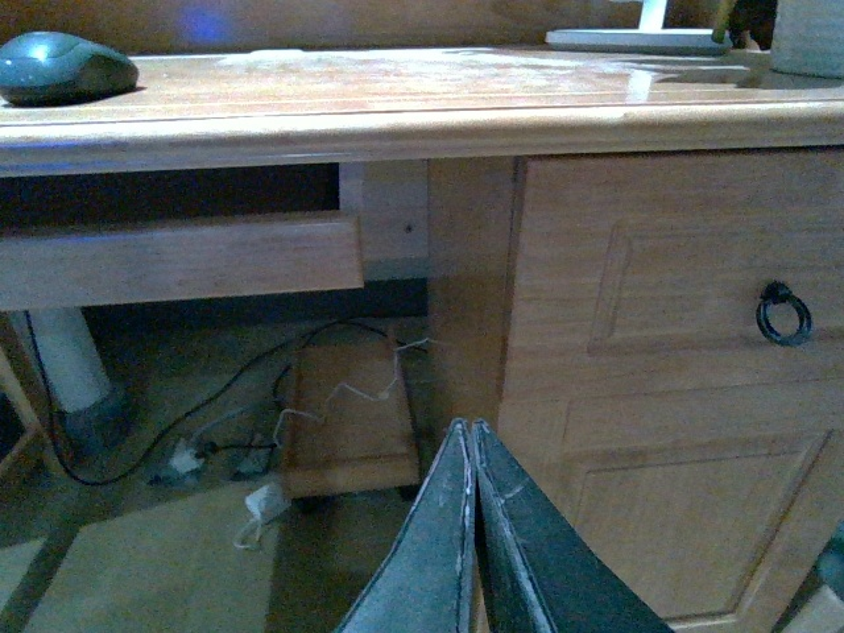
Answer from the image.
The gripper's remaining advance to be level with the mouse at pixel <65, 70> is 11.1 inches.
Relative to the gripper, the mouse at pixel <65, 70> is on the left.
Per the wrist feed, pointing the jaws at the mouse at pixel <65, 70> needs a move up.
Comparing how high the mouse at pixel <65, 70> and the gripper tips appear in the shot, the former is higher.
